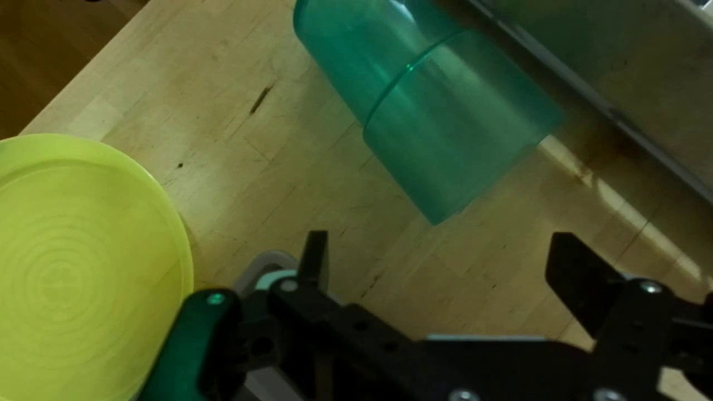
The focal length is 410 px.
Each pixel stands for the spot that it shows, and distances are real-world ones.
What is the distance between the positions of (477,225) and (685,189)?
0.135 meters

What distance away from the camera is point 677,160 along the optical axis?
20.9 cm

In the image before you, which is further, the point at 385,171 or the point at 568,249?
the point at 385,171

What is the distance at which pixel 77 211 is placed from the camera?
0.261 meters

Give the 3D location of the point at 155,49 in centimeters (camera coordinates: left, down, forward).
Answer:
(13.7, -10.2, 27.4)

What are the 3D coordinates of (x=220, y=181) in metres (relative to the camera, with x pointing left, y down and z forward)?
(0.090, -0.013, 0.264)

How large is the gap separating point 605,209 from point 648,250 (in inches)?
1.43

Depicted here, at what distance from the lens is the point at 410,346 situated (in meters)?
0.085

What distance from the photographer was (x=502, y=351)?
0.302 feet

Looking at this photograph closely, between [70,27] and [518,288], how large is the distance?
150.5cm

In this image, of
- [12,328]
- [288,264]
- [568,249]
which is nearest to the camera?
[568,249]

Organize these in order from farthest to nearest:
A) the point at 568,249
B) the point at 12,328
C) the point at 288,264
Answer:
the point at 12,328 > the point at 288,264 > the point at 568,249

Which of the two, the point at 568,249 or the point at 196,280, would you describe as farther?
the point at 196,280

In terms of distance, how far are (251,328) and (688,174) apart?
0.237 meters

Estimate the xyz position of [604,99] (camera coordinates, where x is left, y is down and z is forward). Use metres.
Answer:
(-0.126, -0.053, 0.212)

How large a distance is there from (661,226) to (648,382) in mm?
233

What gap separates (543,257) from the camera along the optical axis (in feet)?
0.845

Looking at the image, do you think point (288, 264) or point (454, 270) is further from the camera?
point (454, 270)

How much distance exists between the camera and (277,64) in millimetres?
272

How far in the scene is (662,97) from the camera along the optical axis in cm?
18.3

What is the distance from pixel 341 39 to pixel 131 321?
211 mm

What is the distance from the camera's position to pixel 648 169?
26.3cm

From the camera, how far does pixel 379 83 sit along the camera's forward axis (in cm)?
19.7
